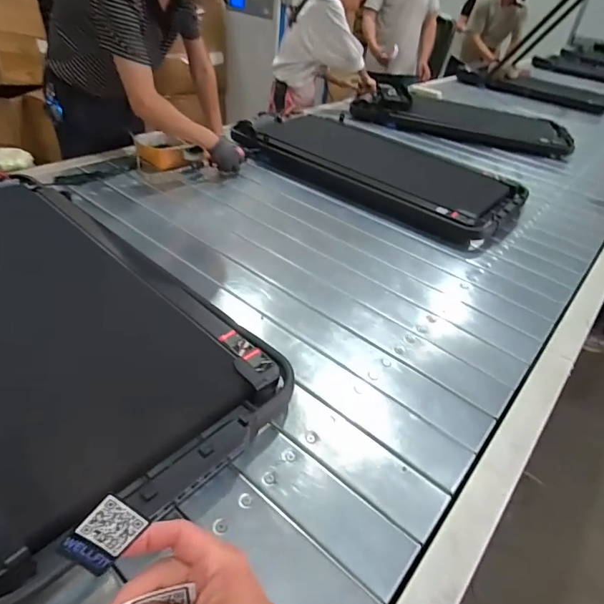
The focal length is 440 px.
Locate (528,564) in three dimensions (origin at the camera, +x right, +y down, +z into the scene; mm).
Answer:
(803, 932, 1576)

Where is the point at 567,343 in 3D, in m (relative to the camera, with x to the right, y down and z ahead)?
(0.632, 0.097, 1.045)

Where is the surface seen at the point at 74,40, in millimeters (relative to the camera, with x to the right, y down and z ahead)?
(-773, -891, 1500)

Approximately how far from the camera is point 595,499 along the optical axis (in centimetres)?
153.6

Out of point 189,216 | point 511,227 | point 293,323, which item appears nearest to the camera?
point 293,323

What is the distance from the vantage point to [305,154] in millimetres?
1855

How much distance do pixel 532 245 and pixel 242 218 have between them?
3.174ft

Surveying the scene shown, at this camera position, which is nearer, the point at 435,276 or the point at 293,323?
the point at 293,323

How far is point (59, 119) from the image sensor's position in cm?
161.4

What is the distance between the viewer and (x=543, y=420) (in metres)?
0.84

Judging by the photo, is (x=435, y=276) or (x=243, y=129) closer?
(x=435, y=276)

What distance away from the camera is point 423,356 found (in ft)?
3.26

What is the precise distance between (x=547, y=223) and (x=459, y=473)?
4.054ft

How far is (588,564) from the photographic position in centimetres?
145.0

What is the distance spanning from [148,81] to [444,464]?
1349 mm

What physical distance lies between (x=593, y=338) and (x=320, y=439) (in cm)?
205.3

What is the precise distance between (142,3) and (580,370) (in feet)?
7.37

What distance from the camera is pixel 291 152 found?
183.7 centimetres

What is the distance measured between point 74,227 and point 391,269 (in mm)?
854

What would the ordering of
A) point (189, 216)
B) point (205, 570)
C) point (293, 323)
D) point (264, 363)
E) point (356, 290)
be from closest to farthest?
point (205, 570)
point (264, 363)
point (293, 323)
point (356, 290)
point (189, 216)

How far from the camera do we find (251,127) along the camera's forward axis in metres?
1.91

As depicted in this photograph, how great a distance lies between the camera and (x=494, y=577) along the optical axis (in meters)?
1.63

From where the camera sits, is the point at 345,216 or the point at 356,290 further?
the point at 345,216
